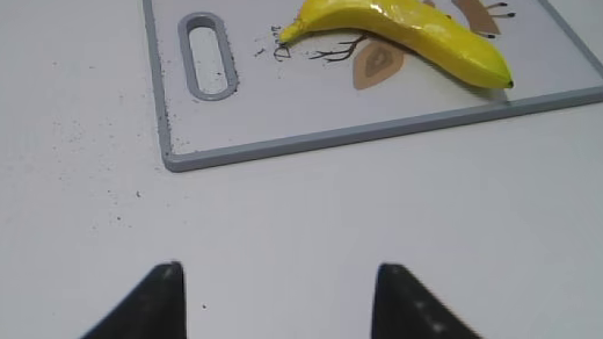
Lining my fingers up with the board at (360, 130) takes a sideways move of 2.6 in right.
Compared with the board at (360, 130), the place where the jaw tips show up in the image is lower.
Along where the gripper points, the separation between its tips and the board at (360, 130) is 12.0 in.
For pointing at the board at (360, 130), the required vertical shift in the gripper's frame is down.
